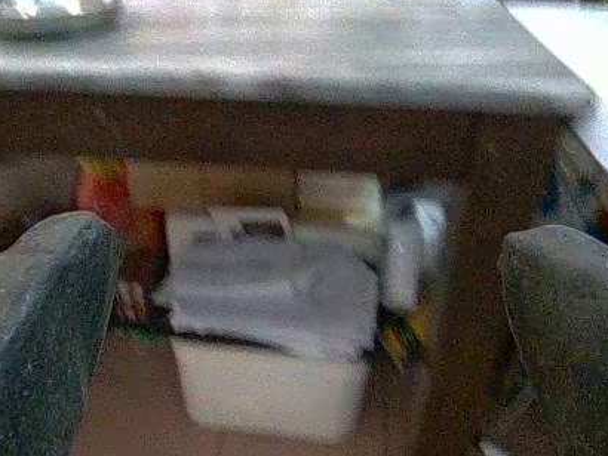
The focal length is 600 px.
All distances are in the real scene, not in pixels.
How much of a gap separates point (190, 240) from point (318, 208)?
0.238 m

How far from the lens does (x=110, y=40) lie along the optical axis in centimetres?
52.4

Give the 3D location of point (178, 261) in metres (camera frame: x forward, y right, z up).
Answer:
(0.975, -0.206, -0.054)

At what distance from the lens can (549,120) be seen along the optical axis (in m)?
0.462

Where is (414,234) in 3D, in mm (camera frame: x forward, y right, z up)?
(1037, 186, -10)

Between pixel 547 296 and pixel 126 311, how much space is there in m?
1.194

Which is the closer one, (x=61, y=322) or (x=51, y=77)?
(x=61, y=322)

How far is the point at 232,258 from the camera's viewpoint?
3.250 feet

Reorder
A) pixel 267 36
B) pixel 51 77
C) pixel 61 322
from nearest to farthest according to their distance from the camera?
pixel 61 322, pixel 51 77, pixel 267 36

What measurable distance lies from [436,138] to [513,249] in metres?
0.390

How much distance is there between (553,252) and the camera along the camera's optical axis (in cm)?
9.1

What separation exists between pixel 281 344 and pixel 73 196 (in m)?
0.624

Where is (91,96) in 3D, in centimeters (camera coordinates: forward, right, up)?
(47.0, -17.2, 10.6)

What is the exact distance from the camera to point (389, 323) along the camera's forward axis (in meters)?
1.083

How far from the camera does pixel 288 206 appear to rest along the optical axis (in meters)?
1.072

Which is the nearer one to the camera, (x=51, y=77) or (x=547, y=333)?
(x=547, y=333)

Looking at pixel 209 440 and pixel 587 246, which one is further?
pixel 209 440

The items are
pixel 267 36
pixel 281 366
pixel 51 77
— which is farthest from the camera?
pixel 281 366

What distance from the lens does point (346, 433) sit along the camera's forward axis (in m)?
1.020

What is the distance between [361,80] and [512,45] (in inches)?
7.28

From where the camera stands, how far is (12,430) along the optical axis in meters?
0.063

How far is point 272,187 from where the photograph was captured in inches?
41.31

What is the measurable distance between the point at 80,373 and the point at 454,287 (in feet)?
1.714
